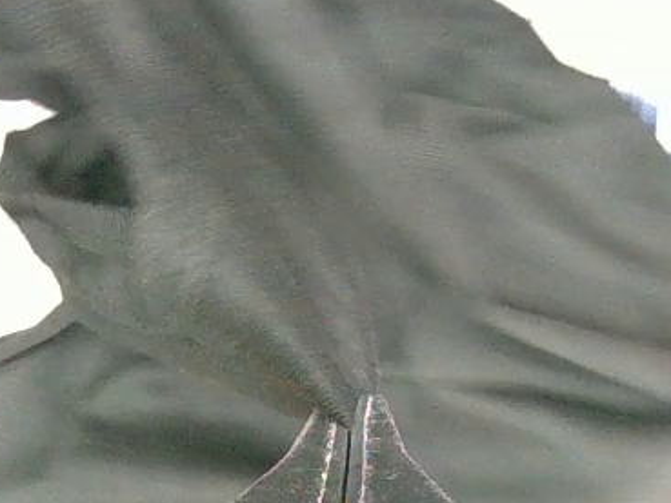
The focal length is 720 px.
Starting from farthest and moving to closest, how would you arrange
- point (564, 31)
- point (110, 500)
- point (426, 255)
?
point (564, 31) → point (426, 255) → point (110, 500)

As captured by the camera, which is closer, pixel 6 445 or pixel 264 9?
pixel 6 445

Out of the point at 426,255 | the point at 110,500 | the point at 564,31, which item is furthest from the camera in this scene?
the point at 564,31

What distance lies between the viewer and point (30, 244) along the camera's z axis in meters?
0.27

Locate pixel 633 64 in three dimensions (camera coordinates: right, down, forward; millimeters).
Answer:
(116, -73, 278)

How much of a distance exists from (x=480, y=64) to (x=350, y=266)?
9.3 cm

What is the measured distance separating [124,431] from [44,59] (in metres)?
0.14

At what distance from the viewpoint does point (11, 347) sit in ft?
0.87

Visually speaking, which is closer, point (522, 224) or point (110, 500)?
point (110, 500)

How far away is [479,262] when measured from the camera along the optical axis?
0.862ft

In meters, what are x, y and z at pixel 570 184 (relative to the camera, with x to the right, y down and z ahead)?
(0.088, -0.025, 0.265)

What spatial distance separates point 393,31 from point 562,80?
0.07 m

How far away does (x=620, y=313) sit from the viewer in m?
0.27

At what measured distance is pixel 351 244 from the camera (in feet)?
0.85

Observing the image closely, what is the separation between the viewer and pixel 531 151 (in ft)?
0.87

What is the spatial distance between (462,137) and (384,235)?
0.05 m

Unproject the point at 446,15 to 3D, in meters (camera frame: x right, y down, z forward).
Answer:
(0.043, -0.090, 0.278)

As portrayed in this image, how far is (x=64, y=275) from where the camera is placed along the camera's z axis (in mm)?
260

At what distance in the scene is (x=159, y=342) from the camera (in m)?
0.25

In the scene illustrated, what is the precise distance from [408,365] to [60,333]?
127 mm

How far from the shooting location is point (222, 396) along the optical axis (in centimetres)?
25.8

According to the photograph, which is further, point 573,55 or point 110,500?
point 573,55

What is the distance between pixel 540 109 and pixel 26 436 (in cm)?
21.9
